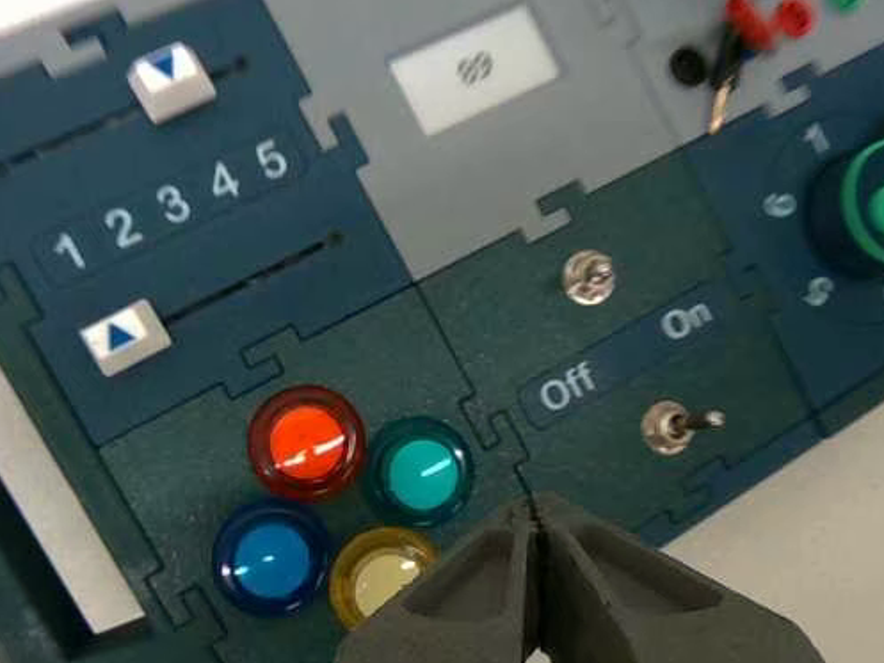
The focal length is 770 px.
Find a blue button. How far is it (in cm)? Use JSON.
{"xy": [271, 541], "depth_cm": 21.1}
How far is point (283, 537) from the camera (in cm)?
21.2
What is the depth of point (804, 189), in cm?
26.3
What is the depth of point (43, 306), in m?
0.207
